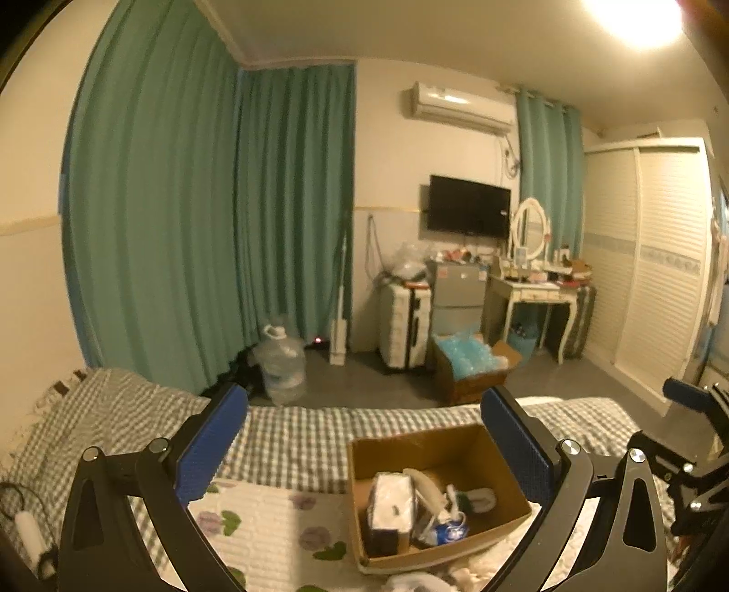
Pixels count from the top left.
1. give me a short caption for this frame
Robot grippers over a bed in a bedroom
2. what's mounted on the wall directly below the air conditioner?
a black flat-screen TV
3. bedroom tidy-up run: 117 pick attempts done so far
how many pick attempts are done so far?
117 pick attempts
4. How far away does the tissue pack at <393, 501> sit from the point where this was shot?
Around 0.26 m
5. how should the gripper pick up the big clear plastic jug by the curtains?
by its top, gently
